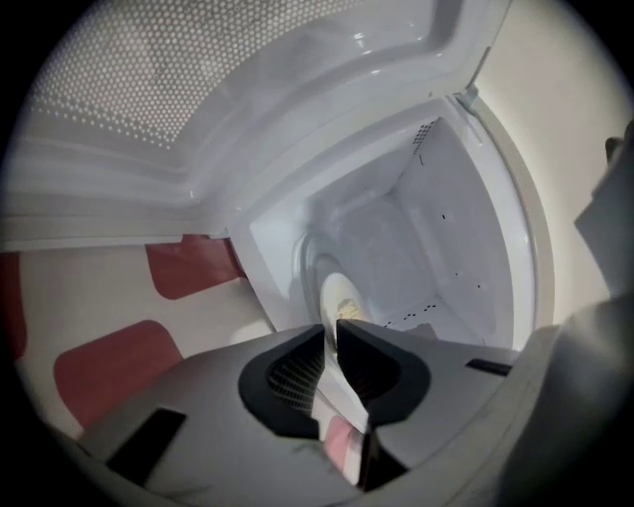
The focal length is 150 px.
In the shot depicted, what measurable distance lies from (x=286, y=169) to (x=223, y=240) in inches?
3.66

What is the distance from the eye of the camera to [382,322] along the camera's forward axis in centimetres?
34.5

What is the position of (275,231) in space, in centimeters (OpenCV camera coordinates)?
(-4.6, -1.8, 13.7)

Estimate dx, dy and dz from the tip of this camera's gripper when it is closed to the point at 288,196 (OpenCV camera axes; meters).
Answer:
(-0.036, -0.096, 0.002)

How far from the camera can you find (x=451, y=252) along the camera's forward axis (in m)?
0.202

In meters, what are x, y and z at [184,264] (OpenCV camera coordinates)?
(-0.105, 0.011, 0.088)

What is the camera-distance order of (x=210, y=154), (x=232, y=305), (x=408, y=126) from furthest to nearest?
(x=232, y=305)
(x=408, y=126)
(x=210, y=154)

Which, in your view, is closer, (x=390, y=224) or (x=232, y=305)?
(x=232, y=305)

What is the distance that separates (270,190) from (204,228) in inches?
2.34

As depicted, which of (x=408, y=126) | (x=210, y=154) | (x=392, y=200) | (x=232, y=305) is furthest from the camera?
(x=392, y=200)

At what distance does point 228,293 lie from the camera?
11.2 cm

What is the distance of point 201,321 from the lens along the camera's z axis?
0.084 metres

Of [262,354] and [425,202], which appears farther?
[425,202]

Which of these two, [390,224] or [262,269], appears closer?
[262,269]

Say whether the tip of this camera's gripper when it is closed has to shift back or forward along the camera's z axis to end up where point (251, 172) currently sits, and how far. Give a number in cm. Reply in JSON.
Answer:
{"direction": "back", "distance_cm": 3.4}

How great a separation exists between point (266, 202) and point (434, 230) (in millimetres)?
265

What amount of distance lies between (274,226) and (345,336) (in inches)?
4.36

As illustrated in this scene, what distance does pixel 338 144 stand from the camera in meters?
0.082

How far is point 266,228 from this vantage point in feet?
0.419

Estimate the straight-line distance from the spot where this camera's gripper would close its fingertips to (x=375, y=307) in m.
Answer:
0.281

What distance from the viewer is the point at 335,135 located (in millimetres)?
74

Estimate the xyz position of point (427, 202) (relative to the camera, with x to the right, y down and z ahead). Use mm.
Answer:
(158, -73, 197)

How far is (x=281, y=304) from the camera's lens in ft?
0.381

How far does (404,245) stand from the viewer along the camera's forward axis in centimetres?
31.5

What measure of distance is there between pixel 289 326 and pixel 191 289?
8.3 centimetres

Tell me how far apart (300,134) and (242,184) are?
0.046 metres

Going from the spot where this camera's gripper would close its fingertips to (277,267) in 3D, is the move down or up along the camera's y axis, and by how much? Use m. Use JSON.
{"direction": "up", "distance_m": 0.038}
